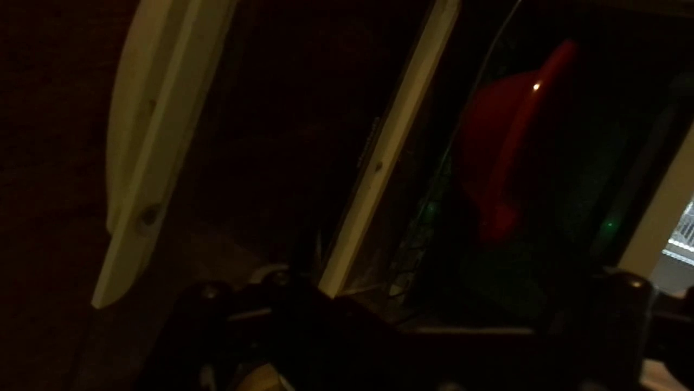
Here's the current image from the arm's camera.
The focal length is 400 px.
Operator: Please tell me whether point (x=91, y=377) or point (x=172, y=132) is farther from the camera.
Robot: point (x=91, y=377)
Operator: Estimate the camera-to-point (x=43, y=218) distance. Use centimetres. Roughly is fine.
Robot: 16
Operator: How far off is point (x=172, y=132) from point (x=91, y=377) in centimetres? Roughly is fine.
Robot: 14
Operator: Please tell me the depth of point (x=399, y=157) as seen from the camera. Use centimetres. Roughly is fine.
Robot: 31
